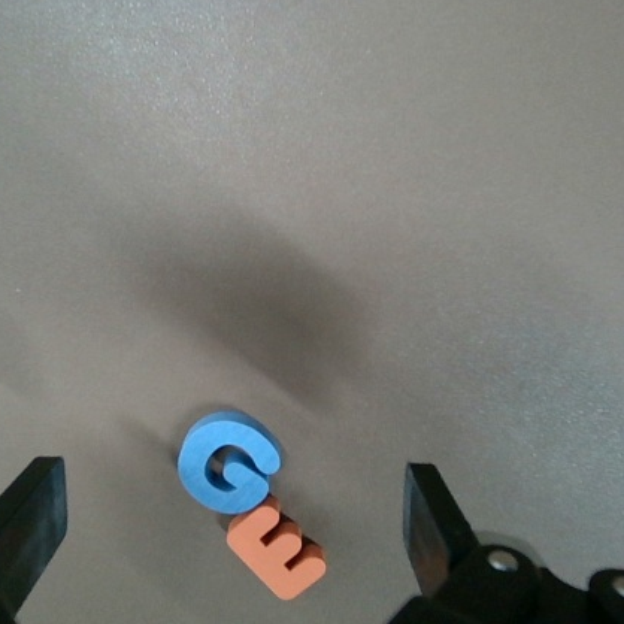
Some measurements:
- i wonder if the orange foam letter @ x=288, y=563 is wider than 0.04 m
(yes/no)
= no
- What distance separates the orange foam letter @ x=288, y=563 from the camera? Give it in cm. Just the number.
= 19.6
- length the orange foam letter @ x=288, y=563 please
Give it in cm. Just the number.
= 3.3
